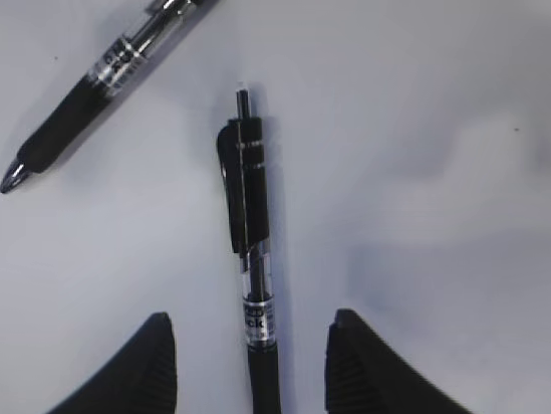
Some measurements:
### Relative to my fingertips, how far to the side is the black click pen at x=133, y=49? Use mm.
For the black click pen at x=133, y=49: 35 mm to the left.

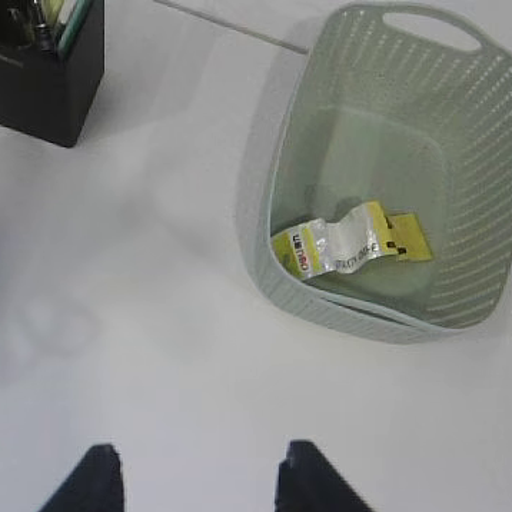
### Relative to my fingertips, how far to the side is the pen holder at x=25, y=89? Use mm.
For the pen holder at x=25, y=89: 103 mm to the left.

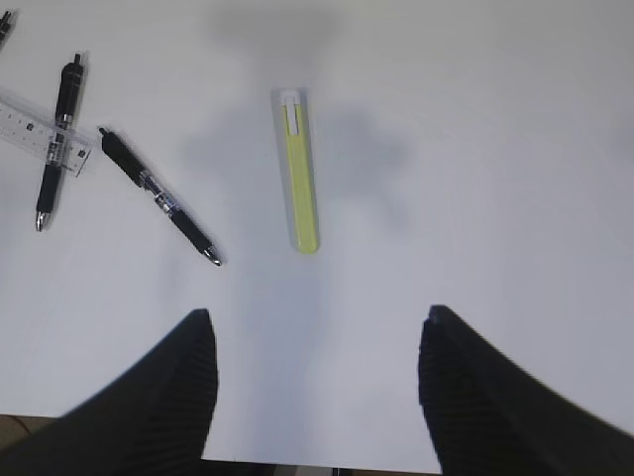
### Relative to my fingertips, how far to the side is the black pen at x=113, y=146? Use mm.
For the black pen at x=113, y=146: 155 mm to the left.

